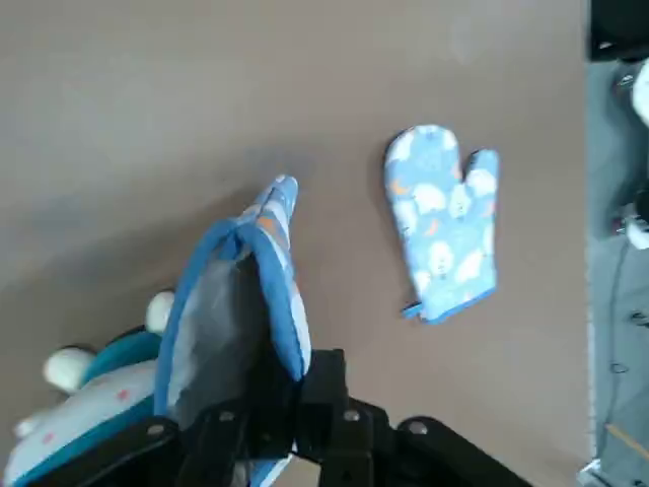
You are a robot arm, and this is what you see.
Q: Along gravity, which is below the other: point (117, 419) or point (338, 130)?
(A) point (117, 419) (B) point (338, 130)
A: B
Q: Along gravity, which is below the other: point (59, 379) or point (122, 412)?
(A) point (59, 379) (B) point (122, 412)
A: A
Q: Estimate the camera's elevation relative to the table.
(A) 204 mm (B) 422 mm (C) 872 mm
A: B
